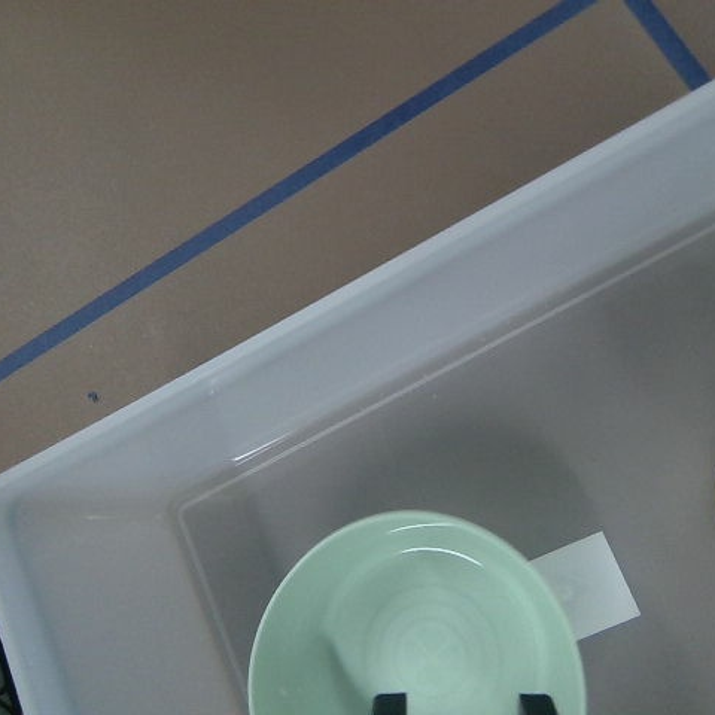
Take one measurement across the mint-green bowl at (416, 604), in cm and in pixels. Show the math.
Physical span ≈ 11.0 cm
Edge pixels: (265, 612), (562, 612)
Span in pixels = 562 - 265 = 297 px
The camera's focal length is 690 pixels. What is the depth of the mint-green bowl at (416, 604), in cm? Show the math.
Depth = focal length · physical span / span in pixels = 690 · 11.0 / 297 = 25.6 cm
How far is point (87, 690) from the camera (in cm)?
23.7
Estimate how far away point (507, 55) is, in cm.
32.8
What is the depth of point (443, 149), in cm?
32.7
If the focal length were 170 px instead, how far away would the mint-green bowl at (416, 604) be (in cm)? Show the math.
Depth = focal length · physical span / span in pixels = 170 · 11.0 / 297 = 6.3 cm
